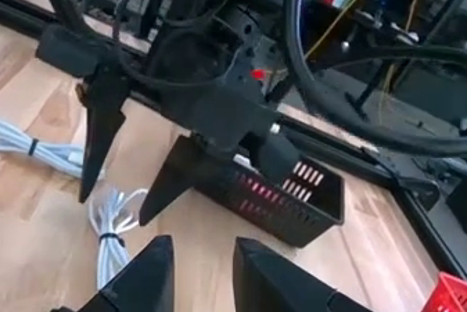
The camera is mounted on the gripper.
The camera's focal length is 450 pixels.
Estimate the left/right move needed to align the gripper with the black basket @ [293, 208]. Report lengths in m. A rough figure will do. 0.10 metres right
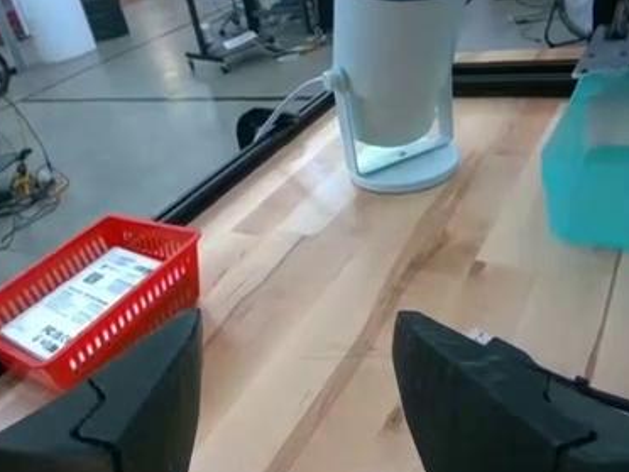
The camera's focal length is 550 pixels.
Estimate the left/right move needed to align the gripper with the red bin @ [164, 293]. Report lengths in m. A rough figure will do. 0.09 metres left
